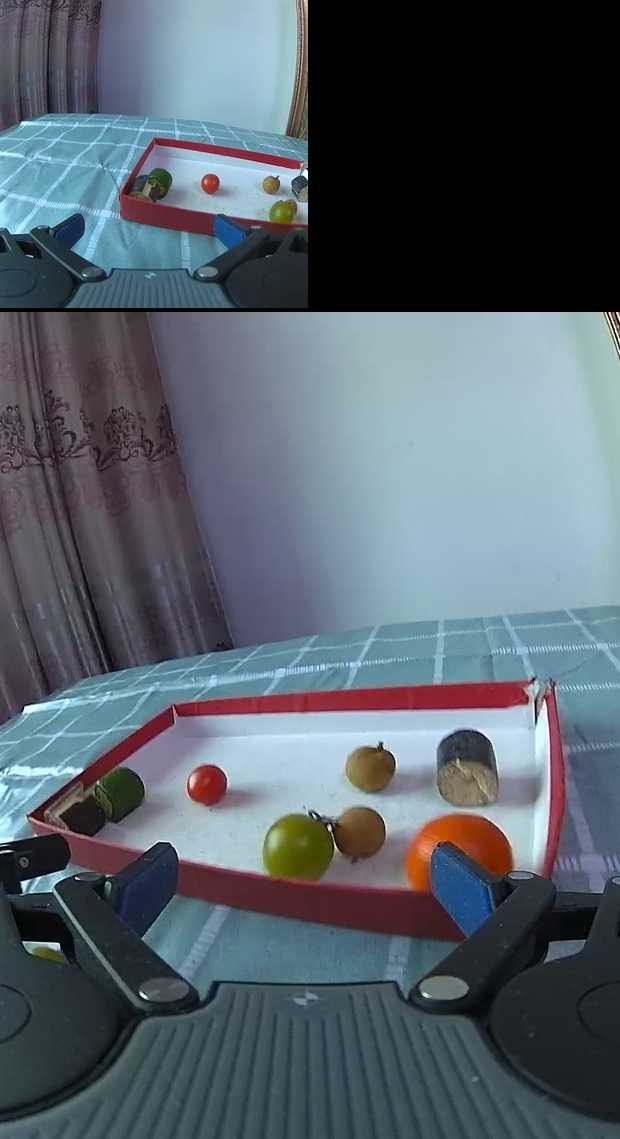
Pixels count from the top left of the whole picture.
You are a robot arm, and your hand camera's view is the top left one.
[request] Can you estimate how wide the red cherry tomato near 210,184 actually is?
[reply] Around 2.7 centimetres, I'd say.
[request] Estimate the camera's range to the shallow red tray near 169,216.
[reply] About 19.2 centimetres.
